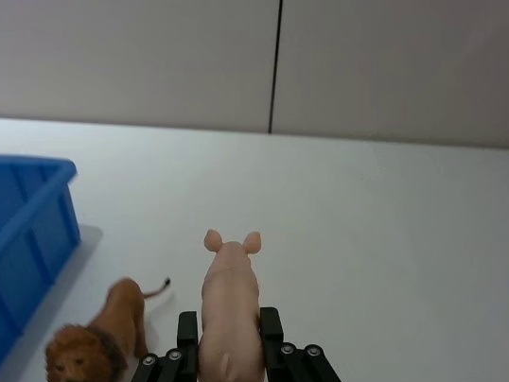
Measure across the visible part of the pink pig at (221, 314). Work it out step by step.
True span ≈ 2.5 cm
Edges: (201, 314), (258, 314)
Apparent span = 258 - 201 = 57 px
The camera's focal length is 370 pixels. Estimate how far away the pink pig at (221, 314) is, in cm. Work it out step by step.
Depth = focal length · true span / apparent span = 370 · 2.5 / 57 = 16.2 cm
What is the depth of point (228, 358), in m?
0.148
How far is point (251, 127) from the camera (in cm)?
51.6
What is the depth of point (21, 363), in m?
0.232
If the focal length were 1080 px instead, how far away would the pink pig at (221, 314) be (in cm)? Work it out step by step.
Depth = focal length · true span / apparent span = 1080 · 2.5 / 57 = 47.4 cm
